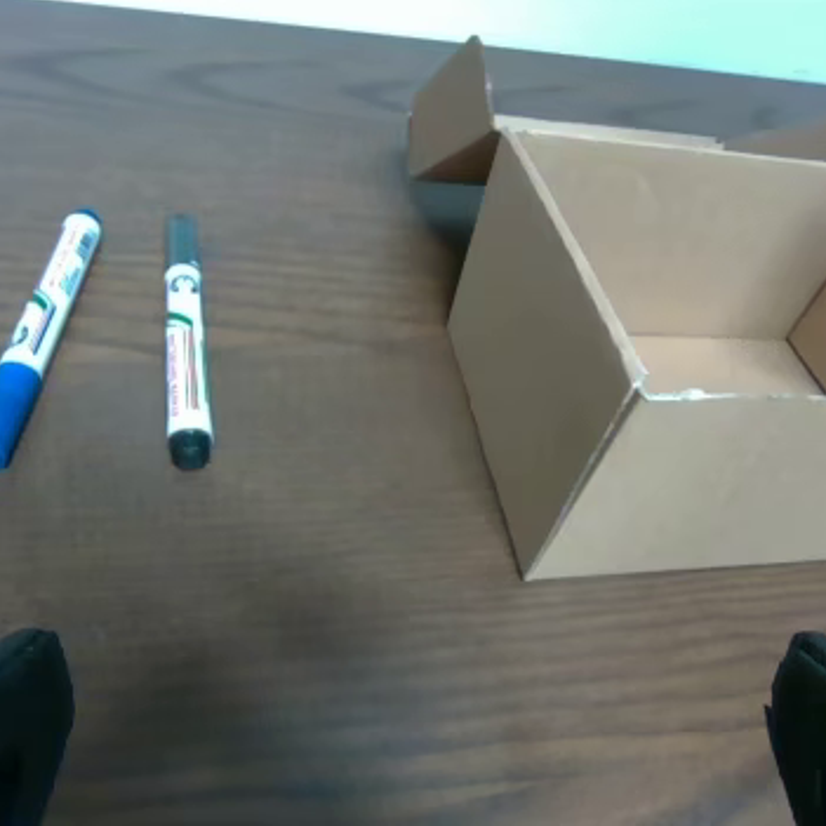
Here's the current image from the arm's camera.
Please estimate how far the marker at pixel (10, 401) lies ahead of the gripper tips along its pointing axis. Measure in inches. 6.5
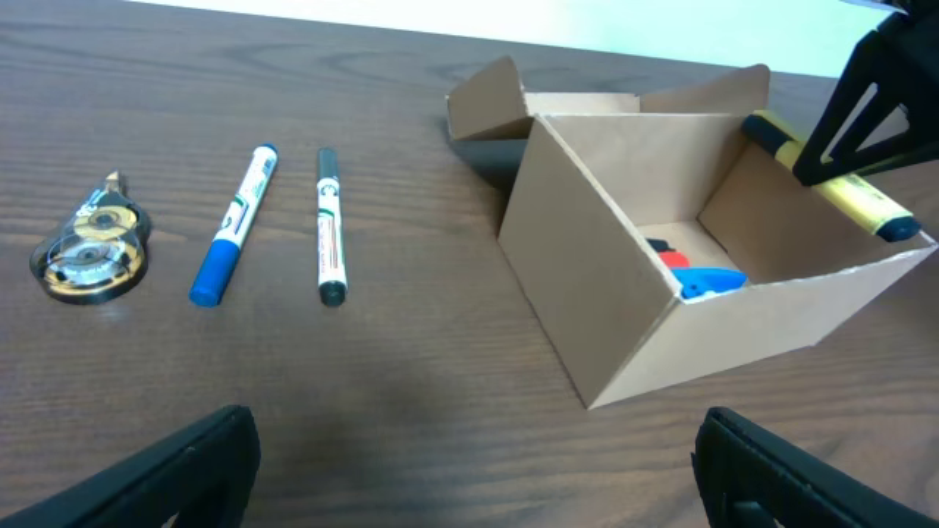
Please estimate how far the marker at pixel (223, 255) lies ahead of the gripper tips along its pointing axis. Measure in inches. 6.7
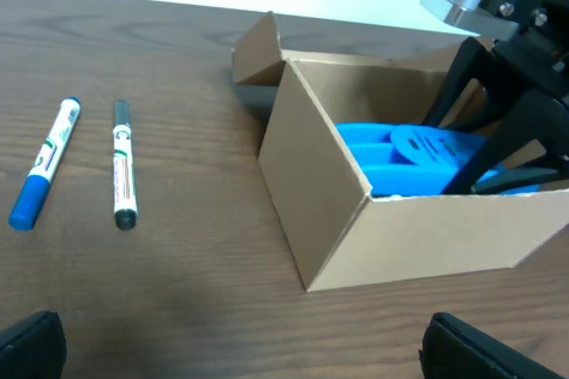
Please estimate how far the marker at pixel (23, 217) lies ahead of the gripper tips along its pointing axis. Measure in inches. 5.8
